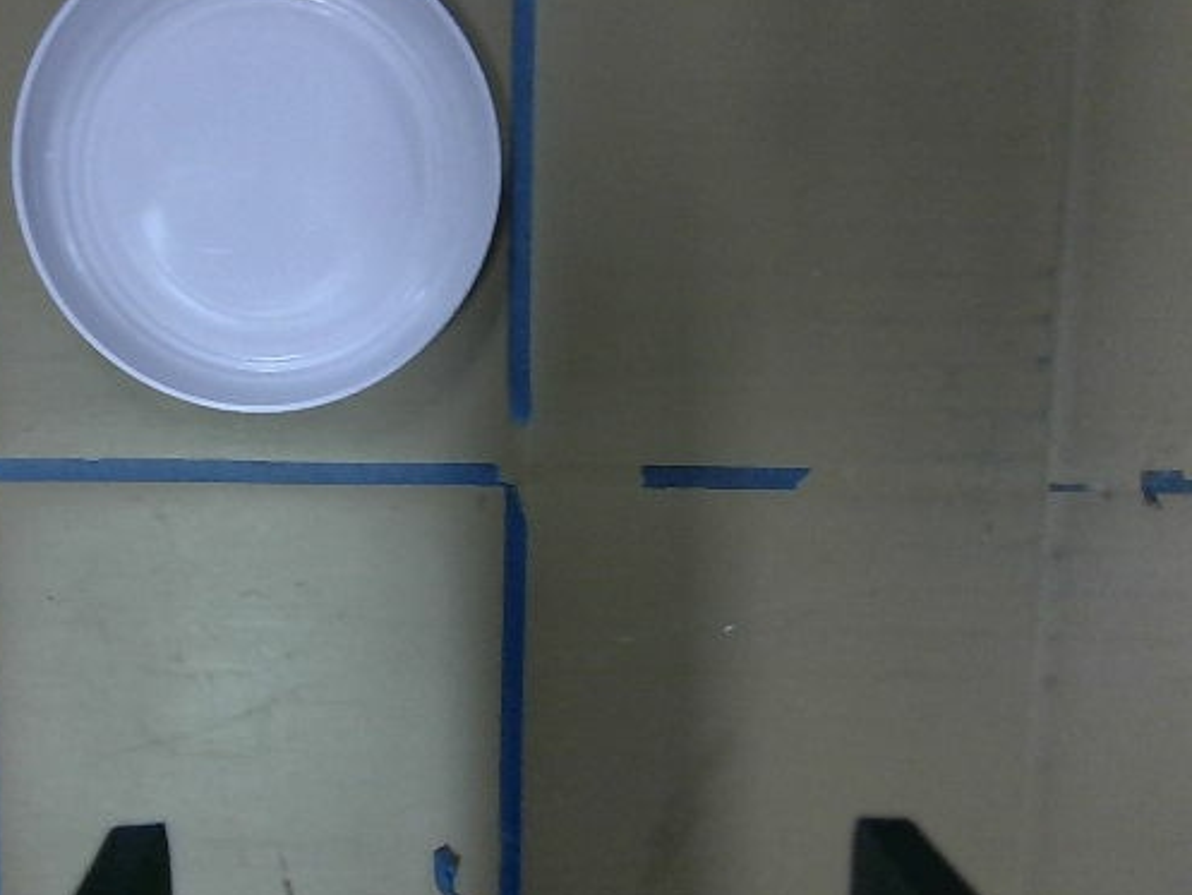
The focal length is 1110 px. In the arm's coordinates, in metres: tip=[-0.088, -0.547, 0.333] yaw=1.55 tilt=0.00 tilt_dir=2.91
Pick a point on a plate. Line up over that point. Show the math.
Plate: pixel (257, 128)
Where the gripper would land: (458, 486)
Offset right in the image ~ -0.084 m
Offset up in the image ~ 0.156 m
Image right, in the arm's axes = (cos(yaw), sin(yaw)) = (cos(1.55), sin(1.55)) = (0.021, 1.000)
Image up, in the arm's axes = (-sin(yaw), cos(yaw)) = (-1.000, 0.021)
Move = offset right * image right + offset up * image up = -0.084 * (0.021, 1.000) + 0.156 * (-1.000, 0.021) = (-0.158, -0.081) m
Target = tip + move = (-0.088, -0.547) + (-0.158, -0.081) = (-0.246, -0.628) m
Length of the move = sqrt((-0.158)**2 + (-0.081)**2) = 0.178 m
Lined up already (within 0.02 m)? 0.178 >= 0.02, so no
